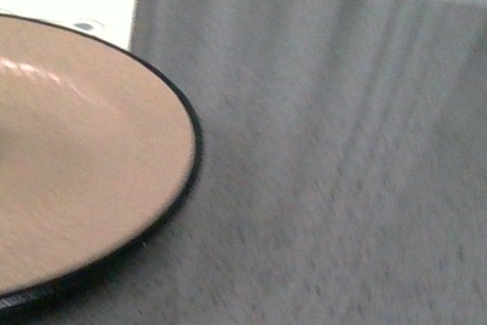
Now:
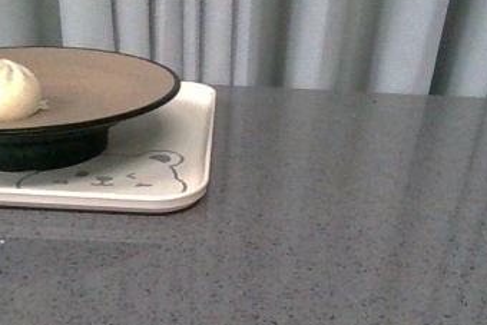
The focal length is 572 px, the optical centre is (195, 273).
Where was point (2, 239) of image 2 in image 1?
out of view
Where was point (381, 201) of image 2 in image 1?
[290, 84]
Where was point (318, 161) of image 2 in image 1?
[237, 42]
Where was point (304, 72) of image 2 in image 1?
out of view
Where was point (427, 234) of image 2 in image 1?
[326, 116]
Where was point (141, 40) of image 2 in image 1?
out of view
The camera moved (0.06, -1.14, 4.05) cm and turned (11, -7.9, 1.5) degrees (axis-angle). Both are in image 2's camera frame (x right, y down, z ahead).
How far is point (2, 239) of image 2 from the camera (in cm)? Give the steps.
Same point in image 1: out of view, so can't triangulate
Estimated depth ≈ 32.2 cm
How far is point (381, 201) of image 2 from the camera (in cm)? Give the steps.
Same point in image 1: (290, 84)
Lens distortion: small
With the camera's turn undone = (290, 84) rotated by (-11, 7.9, -1.5) degrees = (364, 193)
Shift in x = 364 - 381 = -17 px
Pixels from centre = 364 - 195 = 169 px
Depth = (focal length × move right - pixels from centre × move ahead) / shift = (572 × 0.06 - 169 × 4.05) / (-17) = (34.32 - 684.45) / (-17) = -650.13 / (-17) = 38.2 cm
